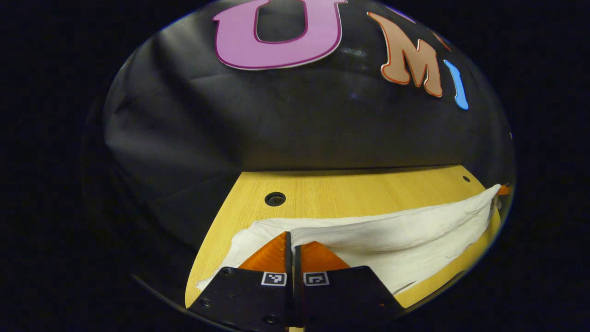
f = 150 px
The wooden table @ x=350, y=189 is more remote from the camera than the spot at pixel x=356, y=121 by 0.06 m.
The spot at pixel x=244, y=91 appears at a camera distance of 0.28 m.
For the spot at pixel x=241, y=104 versus the spot at pixel x=334, y=190, closer to the camera is the spot at pixel x=241, y=104.
By my estimate, the spot at pixel x=309, y=145 is 0.39 m from the camera.
Seen from the camera, the spot at pixel x=281, y=217 lies at a depth of 0.32 m.
The camera depth at the spot at pixel x=300, y=137 is 0.38 m.
A straight line from the spot at pixel x=334, y=190 to the wooden table @ x=350, y=189 would be 0.05 m long.
